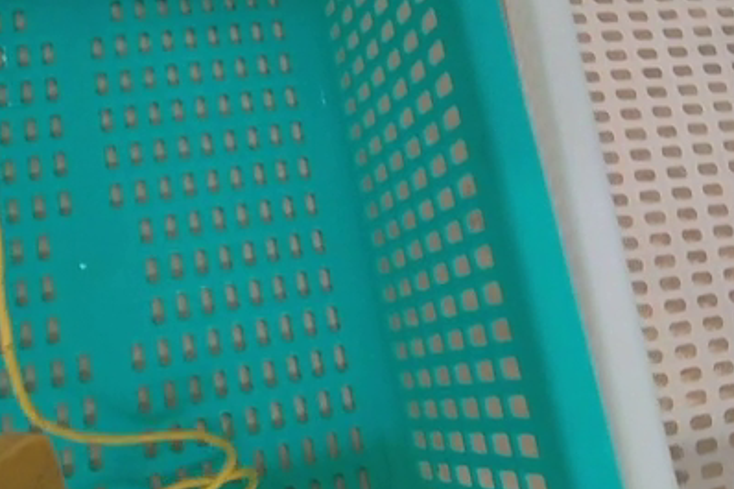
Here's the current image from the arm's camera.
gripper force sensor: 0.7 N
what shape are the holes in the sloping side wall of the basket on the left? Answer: they're roughly square, with slightly rounded corners.
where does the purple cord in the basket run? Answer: the cord is actually yellow, and it runs along the lower left of the photo.
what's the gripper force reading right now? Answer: 0.7 N
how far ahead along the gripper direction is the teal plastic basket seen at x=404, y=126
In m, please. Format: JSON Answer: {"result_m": 0.160}
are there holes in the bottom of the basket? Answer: yes, lots of them
